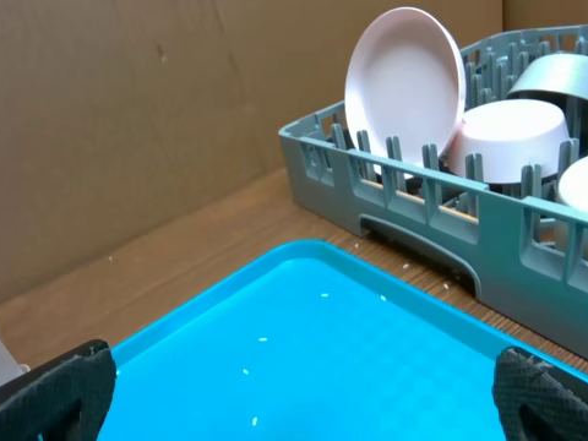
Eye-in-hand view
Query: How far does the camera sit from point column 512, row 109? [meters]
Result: 0.391
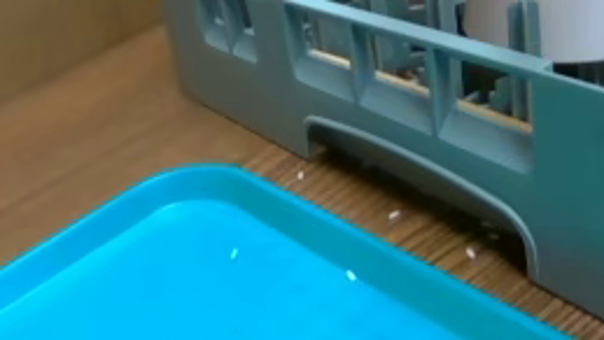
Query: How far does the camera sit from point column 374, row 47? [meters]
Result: 0.387
